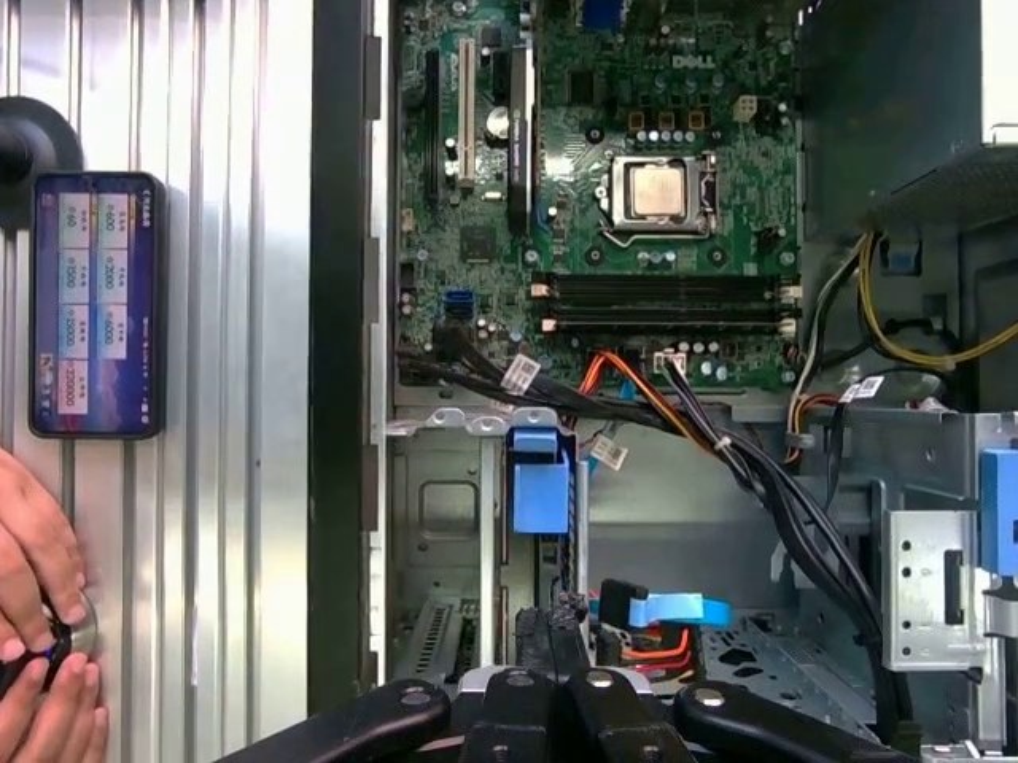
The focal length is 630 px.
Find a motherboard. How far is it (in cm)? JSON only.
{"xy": [598, 170], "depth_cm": 38.4}
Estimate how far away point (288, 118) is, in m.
0.403
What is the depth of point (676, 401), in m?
0.384
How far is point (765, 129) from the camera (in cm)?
38.4
